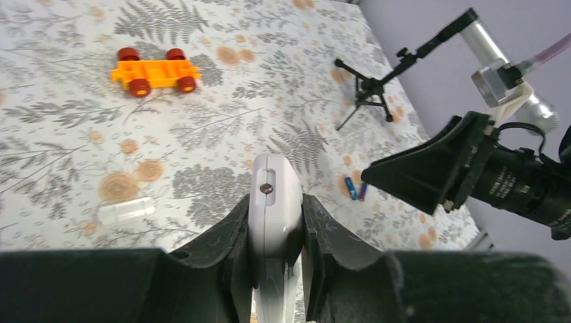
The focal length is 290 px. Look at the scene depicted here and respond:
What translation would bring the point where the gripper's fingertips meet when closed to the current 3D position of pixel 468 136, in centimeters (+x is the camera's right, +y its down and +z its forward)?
(16.5, -4.4, 10.9)

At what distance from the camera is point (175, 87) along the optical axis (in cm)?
42.4

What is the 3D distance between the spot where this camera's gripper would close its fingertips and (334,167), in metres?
0.397

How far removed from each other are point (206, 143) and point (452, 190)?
314 millimetres

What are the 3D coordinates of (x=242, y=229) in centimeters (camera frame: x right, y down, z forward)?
(-1.5, 2.2, 9.7)

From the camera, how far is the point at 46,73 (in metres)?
0.340

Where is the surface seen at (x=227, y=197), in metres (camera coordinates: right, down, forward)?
(-0.083, 0.046, 0.403)

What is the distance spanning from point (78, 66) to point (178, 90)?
123mm

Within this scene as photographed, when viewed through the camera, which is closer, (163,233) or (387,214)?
(163,233)

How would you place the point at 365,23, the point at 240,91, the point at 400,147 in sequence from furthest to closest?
the point at 365,23 → the point at 400,147 → the point at 240,91

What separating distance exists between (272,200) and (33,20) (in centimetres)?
43.9

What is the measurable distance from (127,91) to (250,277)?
372mm

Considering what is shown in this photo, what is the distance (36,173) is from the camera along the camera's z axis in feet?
0.983

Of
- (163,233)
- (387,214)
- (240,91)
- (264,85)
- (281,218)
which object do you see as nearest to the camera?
(281,218)

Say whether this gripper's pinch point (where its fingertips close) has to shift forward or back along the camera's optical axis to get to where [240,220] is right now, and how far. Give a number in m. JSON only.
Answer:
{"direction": "back", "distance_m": 0.045}

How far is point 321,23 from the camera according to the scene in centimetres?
69.6

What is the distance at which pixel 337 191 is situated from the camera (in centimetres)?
51.7

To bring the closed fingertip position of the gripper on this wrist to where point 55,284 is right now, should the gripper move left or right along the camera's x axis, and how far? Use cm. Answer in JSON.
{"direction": "left", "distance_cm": 2.3}

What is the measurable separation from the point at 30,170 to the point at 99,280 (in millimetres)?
363

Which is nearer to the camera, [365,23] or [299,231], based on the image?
[299,231]

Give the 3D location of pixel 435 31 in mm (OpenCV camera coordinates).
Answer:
(374, -336, 722)

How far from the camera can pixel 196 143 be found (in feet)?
1.340

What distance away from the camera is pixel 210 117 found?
437 mm

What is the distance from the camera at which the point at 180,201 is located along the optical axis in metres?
0.367

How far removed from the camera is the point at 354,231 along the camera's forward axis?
0.503m

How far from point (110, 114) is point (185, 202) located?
0.146 metres

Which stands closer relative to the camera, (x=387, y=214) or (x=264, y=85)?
(x=264, y=85)
